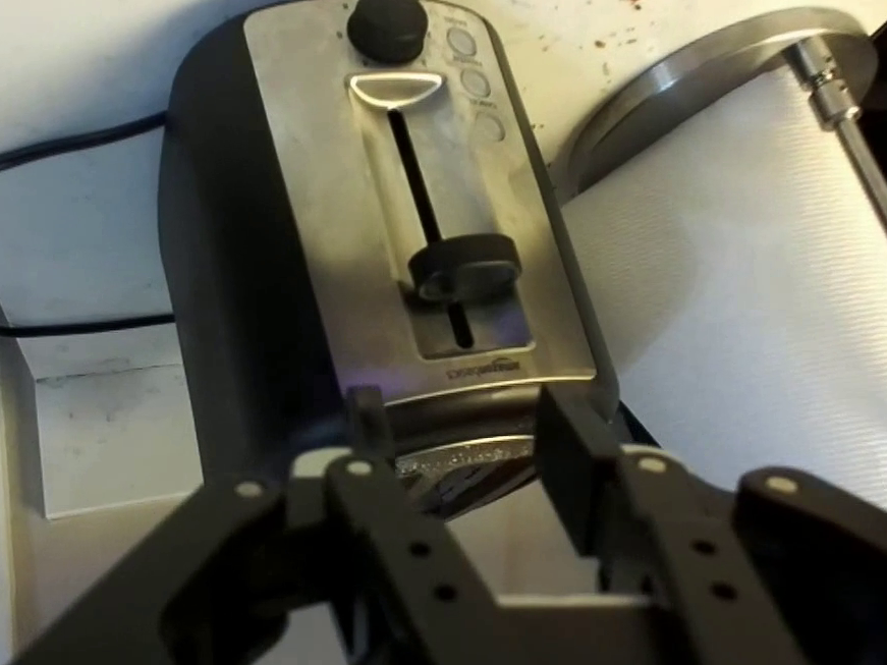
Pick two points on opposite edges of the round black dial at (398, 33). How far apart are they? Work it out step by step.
Real size ≈ 2.8 cm
Opposite edges: (347, 33), (426, 33)
Size in the image = 426 - 347 = 79 px
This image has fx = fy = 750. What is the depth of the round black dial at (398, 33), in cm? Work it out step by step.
Distance from the camera = focal length · real size / size in the image = 750 · 2.8 / 79 = 26.6 cm
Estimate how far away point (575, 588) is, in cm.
60.7
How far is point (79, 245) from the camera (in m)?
0.426
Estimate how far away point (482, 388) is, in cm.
23.4
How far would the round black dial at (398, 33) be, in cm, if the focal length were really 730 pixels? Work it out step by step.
Distance from the camera = focal length · real size / size in the image = 730 · 2.8 / 79 = 25.9 cm
